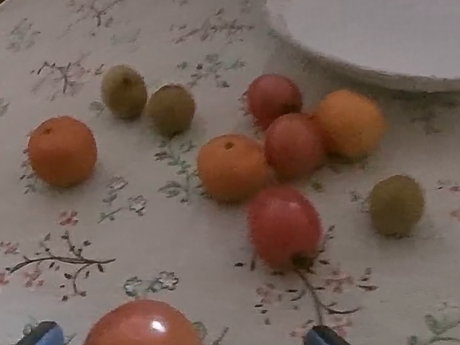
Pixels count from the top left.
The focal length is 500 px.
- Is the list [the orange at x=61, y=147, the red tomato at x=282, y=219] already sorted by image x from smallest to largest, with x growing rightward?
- Yes
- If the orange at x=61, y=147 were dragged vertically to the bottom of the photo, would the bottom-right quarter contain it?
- No
